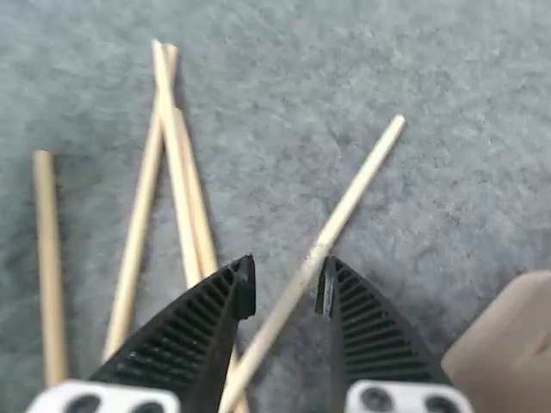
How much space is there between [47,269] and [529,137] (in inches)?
8.38

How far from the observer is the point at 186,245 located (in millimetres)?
157

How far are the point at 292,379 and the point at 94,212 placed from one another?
10.4 centimetres

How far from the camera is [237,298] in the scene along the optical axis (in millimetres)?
116

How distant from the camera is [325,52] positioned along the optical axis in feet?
0.634

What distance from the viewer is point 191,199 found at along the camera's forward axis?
0.163 m

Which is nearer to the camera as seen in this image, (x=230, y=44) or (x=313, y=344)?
(x=313, y=344)

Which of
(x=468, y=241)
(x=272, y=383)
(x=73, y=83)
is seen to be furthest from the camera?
(x=73, y=83)

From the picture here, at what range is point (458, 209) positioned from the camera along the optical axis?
165 mm

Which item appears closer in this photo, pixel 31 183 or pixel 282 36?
pixel 31 183

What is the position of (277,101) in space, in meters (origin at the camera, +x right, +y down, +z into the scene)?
(-0.003, -0.050, 0.183)

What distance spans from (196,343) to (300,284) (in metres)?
0.067

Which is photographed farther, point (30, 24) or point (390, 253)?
point (30, 24)

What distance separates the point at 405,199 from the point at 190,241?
9.2 centimetres

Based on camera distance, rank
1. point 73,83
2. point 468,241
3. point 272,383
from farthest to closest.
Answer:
point 73,83 > point 468,241 > point 272,383

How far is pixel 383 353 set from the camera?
8.9cm

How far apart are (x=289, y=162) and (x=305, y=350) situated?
0.257 feet

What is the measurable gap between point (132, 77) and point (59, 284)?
0.099m

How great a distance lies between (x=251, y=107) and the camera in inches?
7.14

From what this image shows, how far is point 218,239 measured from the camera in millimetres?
159

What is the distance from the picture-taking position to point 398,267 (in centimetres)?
15.6

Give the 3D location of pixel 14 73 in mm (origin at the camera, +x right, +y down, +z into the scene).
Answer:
(-130, -64, 186)

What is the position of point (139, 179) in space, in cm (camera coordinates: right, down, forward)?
(-6.3, -1.2, 16.9)
